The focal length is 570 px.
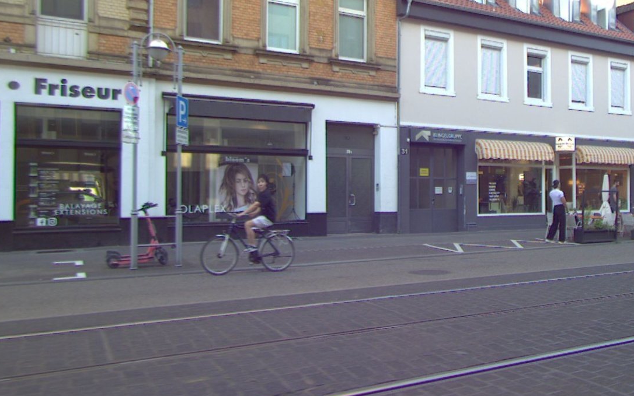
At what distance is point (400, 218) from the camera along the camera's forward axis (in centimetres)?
1855

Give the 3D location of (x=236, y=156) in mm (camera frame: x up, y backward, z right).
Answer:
(1174, -16984, -2279)

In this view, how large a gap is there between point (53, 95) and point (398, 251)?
8.95 m

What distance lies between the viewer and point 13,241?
14.3 m

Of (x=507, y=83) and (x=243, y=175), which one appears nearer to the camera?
(x=243, y=175)

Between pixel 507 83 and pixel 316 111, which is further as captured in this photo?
pixel 507 83

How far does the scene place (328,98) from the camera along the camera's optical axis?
17480 mm

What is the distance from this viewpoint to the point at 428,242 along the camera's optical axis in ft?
50.0

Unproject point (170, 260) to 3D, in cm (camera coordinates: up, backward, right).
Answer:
(-121, -1221, -292)

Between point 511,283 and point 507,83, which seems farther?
point 507,83

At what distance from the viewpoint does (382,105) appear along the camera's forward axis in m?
18.3

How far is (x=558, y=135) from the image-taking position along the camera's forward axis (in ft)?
68.6

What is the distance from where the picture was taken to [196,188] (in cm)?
1862

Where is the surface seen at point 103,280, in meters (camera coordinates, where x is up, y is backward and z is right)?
(-1.32, -10.26, -3.53)

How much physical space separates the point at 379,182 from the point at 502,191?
343 inches

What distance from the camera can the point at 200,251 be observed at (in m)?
13.5

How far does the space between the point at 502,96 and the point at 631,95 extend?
287 inches

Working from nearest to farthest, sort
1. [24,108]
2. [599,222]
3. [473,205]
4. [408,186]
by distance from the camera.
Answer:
1. [24,108]
2. [599,222]
3. [473,205]
4. [408,186]

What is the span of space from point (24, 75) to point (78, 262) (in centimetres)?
501

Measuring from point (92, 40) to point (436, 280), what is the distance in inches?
426

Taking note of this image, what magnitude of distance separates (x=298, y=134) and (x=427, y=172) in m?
6.34

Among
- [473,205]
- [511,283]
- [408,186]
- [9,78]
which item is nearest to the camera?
[511,283]

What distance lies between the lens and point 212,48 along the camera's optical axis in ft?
52.8
